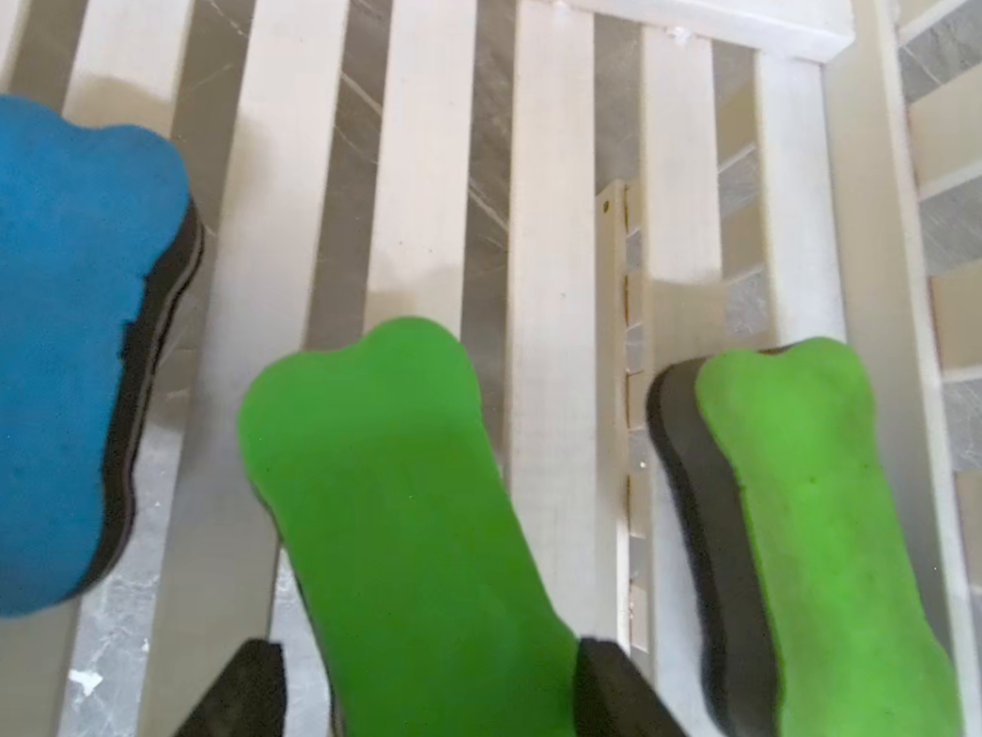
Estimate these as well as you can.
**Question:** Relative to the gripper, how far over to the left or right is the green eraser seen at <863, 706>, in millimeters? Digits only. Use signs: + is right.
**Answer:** +74

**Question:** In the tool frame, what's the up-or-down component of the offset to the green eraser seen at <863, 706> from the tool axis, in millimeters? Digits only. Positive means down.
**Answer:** +14

